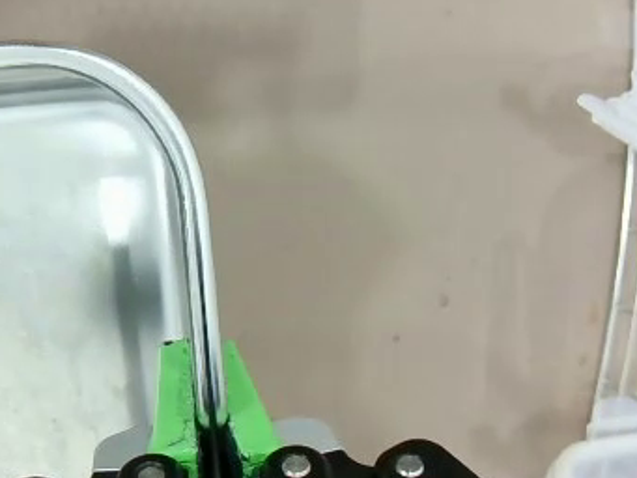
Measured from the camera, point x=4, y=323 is 9.2 inches away.
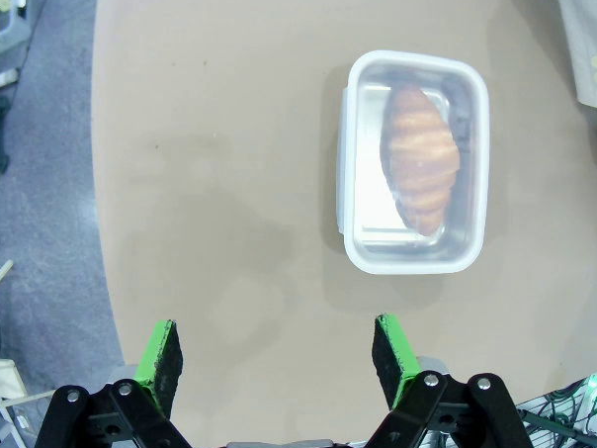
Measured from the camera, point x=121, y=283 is 14.2 inches away.
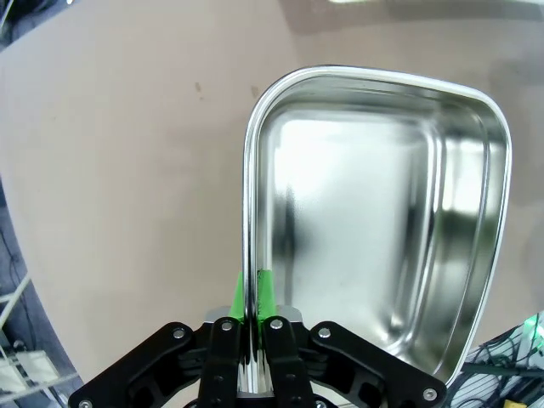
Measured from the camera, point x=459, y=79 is 11.1 inches away.
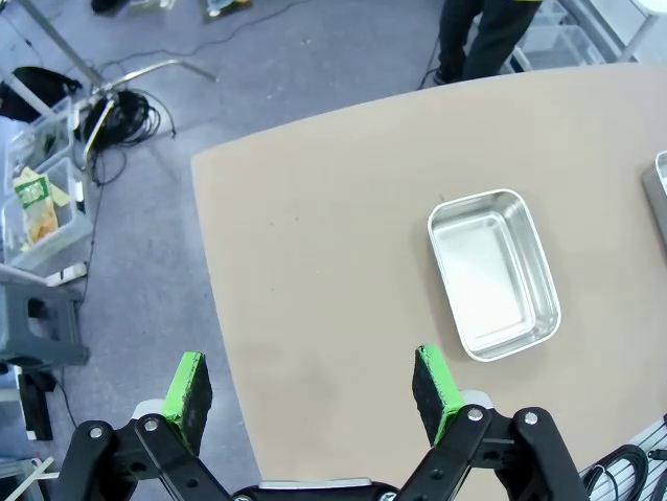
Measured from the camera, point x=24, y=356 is 42.0 inches away.
